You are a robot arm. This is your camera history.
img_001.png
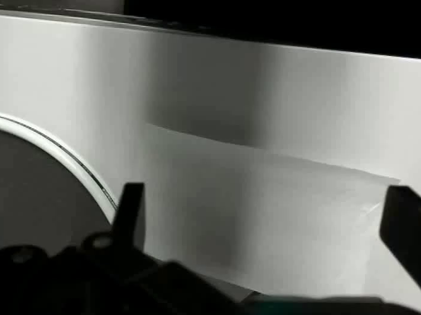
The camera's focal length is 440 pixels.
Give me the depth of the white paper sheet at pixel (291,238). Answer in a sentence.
The range from the camera to the white paper sheet at pixel (291,238) is 19.6 in.
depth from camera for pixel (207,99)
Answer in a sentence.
From the lens, pixel (207,99) is about 19.1 in away.
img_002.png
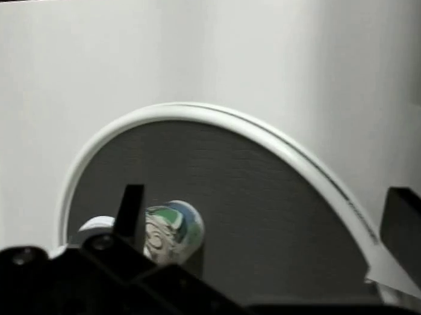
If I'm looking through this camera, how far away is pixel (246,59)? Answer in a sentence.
Pixel (246,59) has a depth from the camera of 16.8 in.
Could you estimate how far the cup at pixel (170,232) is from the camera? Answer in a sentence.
From the lens, the cup at pixel (170,232) is about 16.6 in away.
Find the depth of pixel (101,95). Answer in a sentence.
Pixel (101,95) appears at a camera distance of 21.2 in.
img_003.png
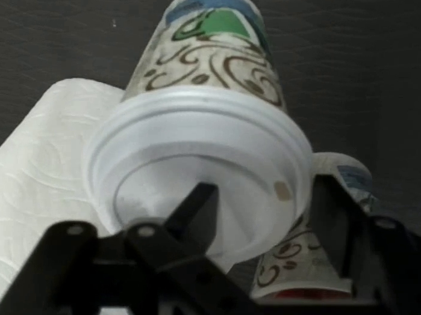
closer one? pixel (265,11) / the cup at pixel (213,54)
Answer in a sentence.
Looking at pixel (265,11) and the cup at pixel (213,54), the camera sits closer to the cup at pixel (213,54).
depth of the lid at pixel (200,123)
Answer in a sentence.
Along the camera's viewing axis, the lid at pixel (200,123) is 5.2 in out.
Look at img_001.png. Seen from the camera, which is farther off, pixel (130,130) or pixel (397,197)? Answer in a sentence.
Of pixel (130,130) and pixel (397,197), the camera is farther from pixel (130,130).
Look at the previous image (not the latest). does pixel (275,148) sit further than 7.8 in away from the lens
yep
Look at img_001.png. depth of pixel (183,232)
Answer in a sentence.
Pixel (183,232) is at a depth of 20.3 in.
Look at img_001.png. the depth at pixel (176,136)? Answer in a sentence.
Pixel (176,136) is at a depth of 19.5 in.
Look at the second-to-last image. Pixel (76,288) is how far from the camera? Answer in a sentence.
The camera sees pixel (76,288) at a depth of 4.4 in.
